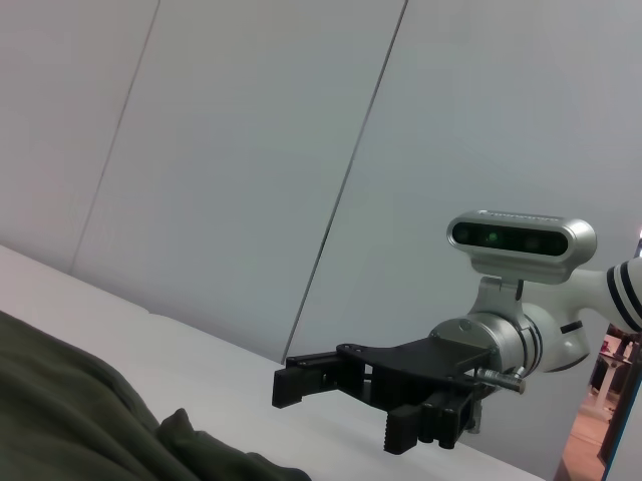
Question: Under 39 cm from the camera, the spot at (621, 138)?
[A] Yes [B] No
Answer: B

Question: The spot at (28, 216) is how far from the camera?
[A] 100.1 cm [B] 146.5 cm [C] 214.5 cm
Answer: A

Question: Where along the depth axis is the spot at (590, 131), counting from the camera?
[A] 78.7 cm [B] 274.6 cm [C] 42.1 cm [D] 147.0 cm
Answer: A

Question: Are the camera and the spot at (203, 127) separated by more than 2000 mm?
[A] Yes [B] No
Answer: B

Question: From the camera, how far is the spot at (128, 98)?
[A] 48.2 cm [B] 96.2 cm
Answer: B

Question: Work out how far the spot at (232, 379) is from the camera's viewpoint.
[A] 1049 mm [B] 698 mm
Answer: B

